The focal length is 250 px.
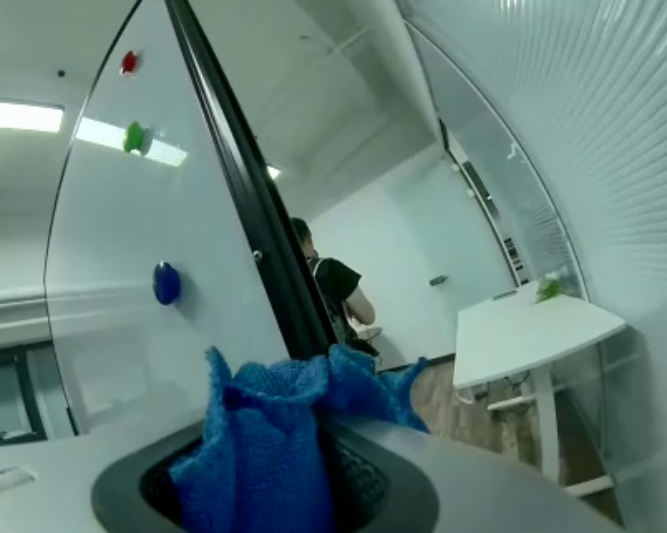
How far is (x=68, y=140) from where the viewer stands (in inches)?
49.95

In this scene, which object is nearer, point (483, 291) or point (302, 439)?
point (302, 439)

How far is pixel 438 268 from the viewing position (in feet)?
9.42

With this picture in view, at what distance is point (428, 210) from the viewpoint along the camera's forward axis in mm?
2923

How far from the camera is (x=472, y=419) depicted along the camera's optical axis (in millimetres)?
1676

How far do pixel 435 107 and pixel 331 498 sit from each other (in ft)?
8.28

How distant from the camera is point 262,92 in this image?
213.5cm

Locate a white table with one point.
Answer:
[538, 329]

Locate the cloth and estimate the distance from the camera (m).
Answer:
(264, 479), 0.060 m

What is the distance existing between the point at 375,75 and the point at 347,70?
38.5cm

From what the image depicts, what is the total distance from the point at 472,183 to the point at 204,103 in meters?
3.11

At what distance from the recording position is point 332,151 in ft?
11.03

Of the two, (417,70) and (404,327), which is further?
(404,327)

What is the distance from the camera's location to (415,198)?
2981 millimetres

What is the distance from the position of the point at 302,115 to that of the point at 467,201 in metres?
2.06

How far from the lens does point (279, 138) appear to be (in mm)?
2809

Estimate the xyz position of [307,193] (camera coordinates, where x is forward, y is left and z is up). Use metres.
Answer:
(3.514, 0.343, 1.043)

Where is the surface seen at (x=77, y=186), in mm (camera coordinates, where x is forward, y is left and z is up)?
(295, 445, 159)
